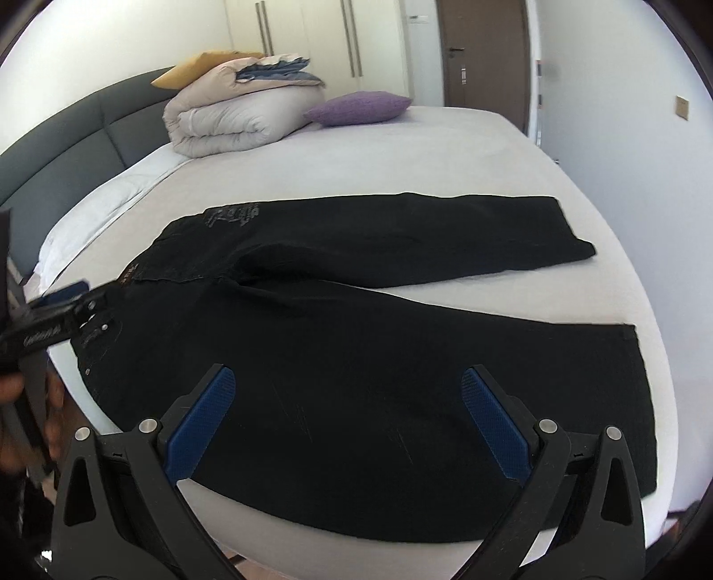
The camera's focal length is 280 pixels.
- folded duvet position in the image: <240, 120>
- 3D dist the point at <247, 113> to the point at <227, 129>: 0.12m
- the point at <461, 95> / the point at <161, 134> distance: 2.65m
